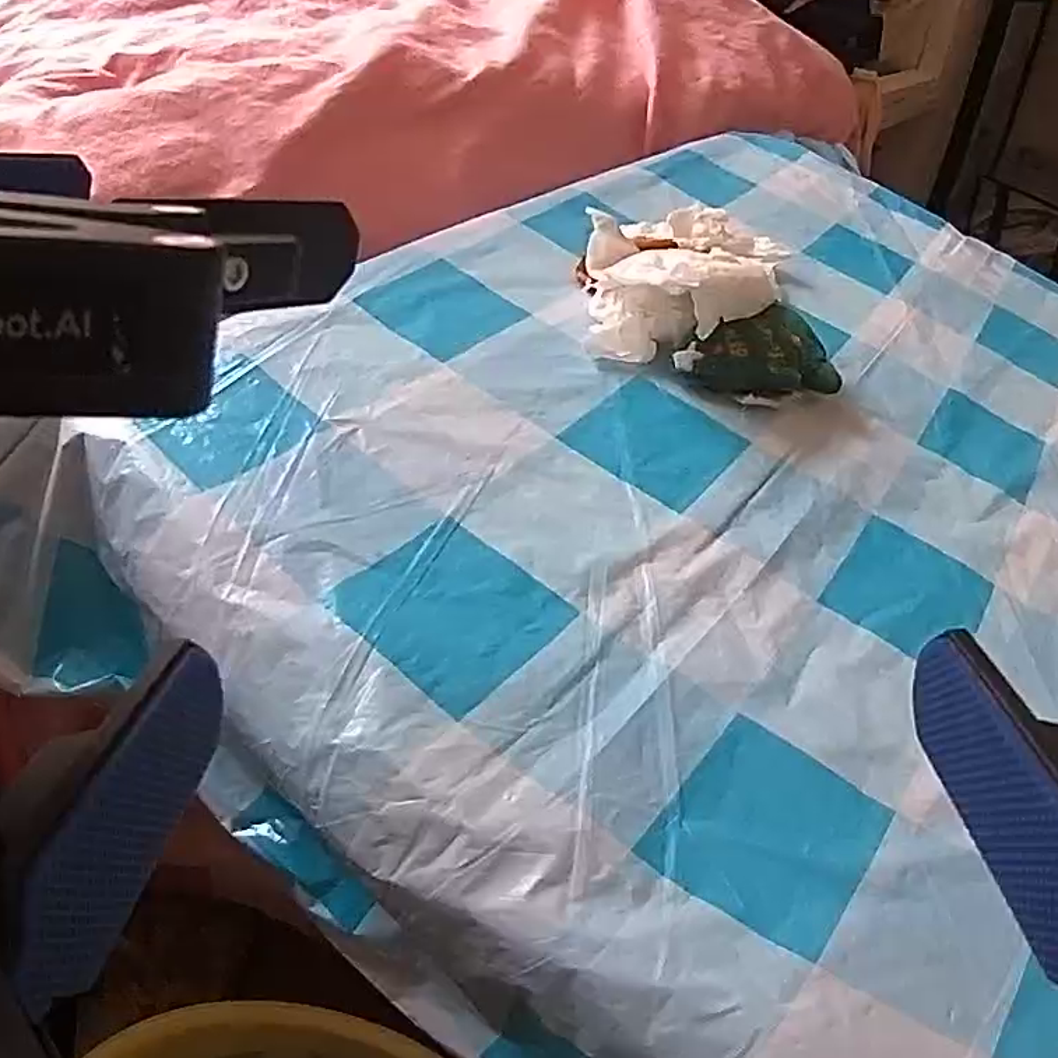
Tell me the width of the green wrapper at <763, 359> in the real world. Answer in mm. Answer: 35 millimetres
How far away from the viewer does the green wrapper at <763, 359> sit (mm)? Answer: 335 millimetres
